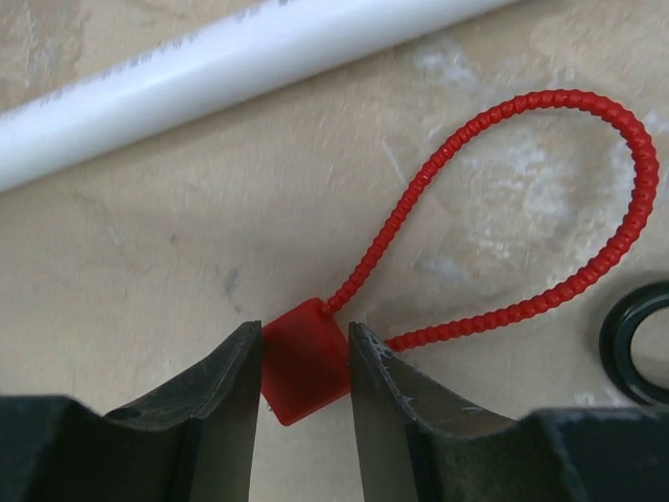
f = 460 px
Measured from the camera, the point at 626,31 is 14 centimetres away.
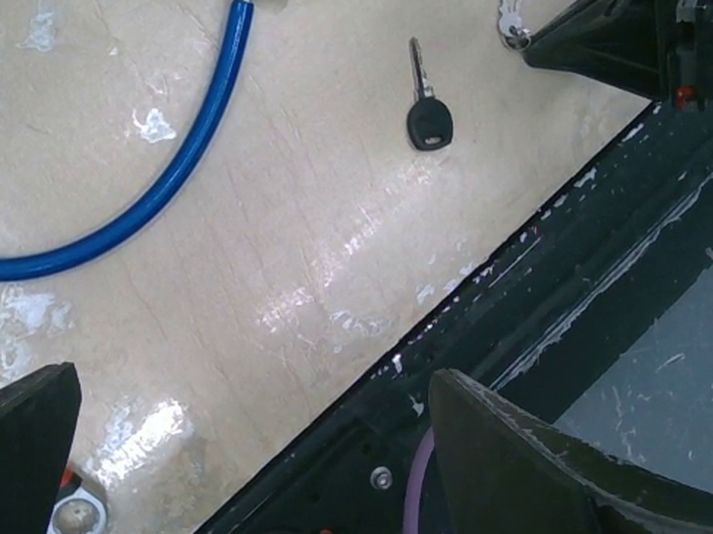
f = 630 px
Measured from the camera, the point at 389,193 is 36 centimetres away.
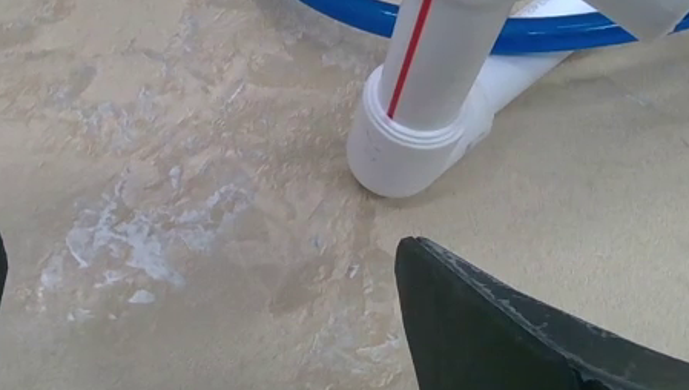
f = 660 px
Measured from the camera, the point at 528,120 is 27 centimetres away.
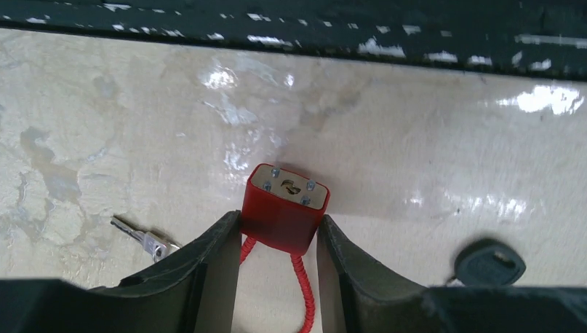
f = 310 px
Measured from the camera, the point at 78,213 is 19 centimetres away.
